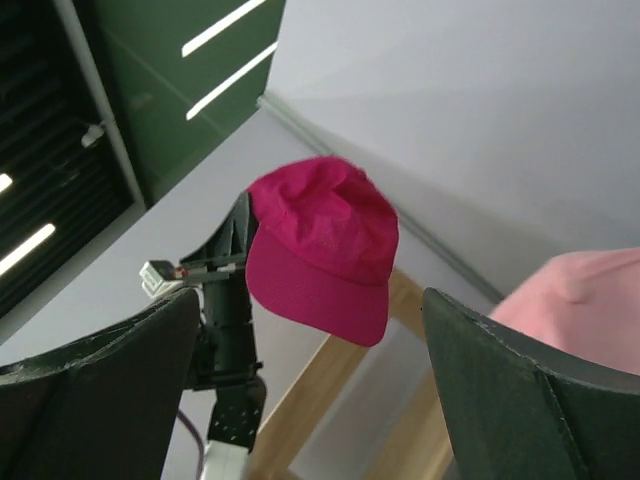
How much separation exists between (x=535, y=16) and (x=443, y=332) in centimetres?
58.1

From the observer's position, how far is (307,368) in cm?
60.7

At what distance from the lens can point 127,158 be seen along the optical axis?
249.3 centimetres

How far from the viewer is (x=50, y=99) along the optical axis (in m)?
1.89

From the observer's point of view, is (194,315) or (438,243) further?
(438,243)

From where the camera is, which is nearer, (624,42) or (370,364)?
(624,42)

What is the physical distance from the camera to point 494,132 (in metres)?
0.69

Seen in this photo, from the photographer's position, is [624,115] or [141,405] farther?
[624,115]

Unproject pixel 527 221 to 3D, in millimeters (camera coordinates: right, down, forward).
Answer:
(429, -45, 804)

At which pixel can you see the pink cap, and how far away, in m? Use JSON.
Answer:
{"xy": [580, 300], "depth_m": 0.213}

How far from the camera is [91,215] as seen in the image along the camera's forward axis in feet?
9.18

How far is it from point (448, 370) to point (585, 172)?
68.3 cm

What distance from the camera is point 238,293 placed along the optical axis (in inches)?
17.94

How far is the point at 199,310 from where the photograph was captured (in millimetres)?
149

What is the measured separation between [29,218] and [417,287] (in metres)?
2.53

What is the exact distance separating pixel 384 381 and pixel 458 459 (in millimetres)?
806

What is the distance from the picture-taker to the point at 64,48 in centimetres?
166.6

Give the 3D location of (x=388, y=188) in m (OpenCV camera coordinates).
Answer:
(0.174, -0.139, 0.996)
